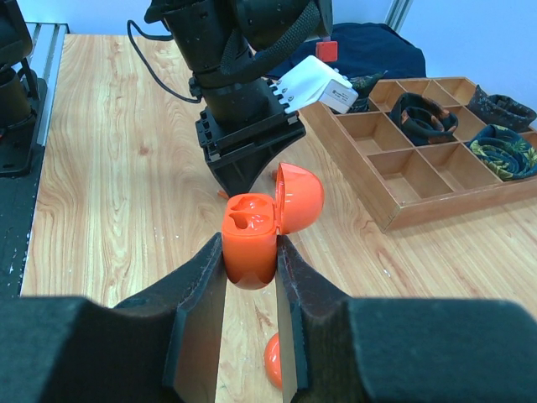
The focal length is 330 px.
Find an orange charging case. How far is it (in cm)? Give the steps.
Location: (256, 217)
Opposite edges: (226, 272), (302, 168)
Size in the image = √((302 − 226)² + (272 − 168)²) = 129 px
Physical size ≈ 4.7 cm
Distance = focal length × physical size ÷ size in the image = 330 × 4.7 ÷ 129 = 12.0 cm
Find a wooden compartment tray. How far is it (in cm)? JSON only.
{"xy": [409, 185], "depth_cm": 45.5}
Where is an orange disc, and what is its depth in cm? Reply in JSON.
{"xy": [273, 365], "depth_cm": 25.8}
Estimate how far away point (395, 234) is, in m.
0.396
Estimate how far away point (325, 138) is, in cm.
48.3
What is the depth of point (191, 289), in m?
0.085
